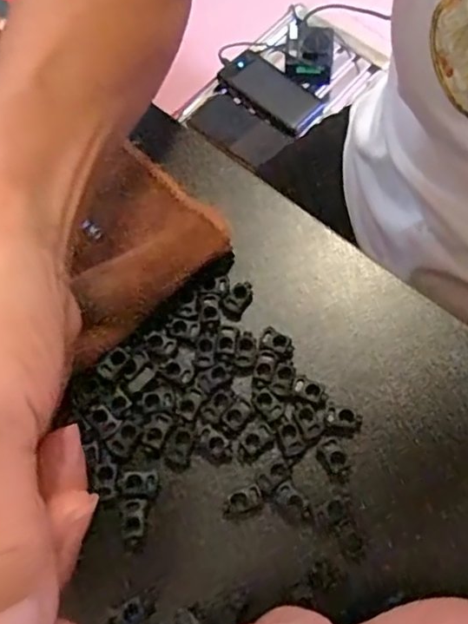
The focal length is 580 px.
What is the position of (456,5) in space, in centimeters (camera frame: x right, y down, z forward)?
(9.1, -12.7, 21.4)

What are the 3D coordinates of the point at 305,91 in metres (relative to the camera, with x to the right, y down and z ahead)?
(0.104, -0.326, 0.811)

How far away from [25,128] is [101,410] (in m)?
0.120

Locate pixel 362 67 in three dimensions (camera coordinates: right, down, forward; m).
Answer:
(0.197, -0.380, 0.837)

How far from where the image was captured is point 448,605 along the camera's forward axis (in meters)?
0.195

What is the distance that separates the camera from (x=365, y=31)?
830mm

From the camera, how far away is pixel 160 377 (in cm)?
26.4

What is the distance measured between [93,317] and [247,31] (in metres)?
0.772

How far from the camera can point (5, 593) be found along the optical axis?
15.0 cm

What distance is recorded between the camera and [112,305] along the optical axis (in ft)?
0.867

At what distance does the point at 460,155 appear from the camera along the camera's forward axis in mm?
269

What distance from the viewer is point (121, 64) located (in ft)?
0.790

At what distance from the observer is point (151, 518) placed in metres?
0.249

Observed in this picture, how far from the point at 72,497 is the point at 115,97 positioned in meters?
0.151

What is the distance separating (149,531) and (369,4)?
3.076 ft

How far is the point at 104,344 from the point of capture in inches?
10.30
